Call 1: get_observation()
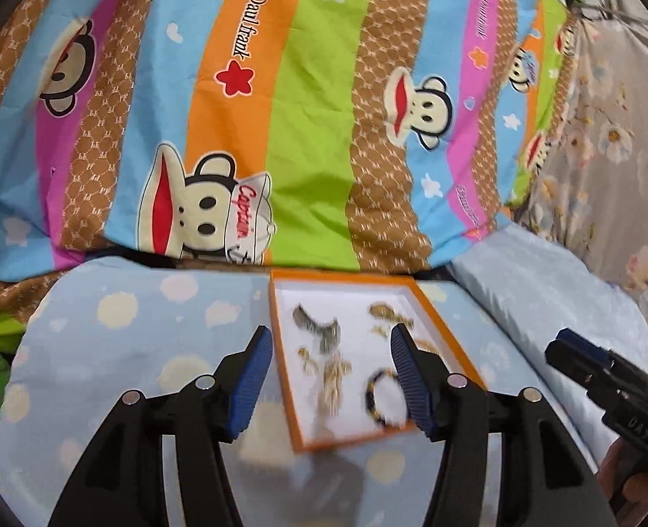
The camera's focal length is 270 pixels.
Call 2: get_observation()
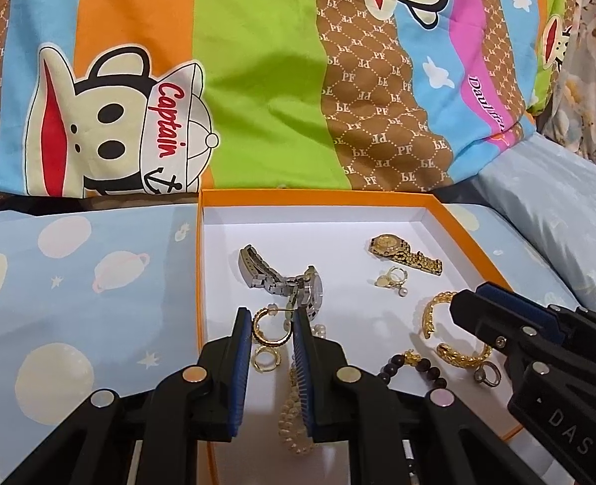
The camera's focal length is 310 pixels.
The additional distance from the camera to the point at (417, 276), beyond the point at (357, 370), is 14 centimeters.
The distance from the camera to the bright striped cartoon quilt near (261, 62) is 28 centimeters.
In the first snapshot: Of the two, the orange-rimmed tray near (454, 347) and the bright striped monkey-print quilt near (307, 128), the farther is the bright striped monkey-print quilt.
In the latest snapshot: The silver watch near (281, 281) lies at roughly 18 centimeters from the camera.
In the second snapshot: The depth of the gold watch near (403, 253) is 23 centimeters.
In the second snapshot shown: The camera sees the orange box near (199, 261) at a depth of 17 centimeters.
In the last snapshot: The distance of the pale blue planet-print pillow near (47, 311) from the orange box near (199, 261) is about 10 centimeters.
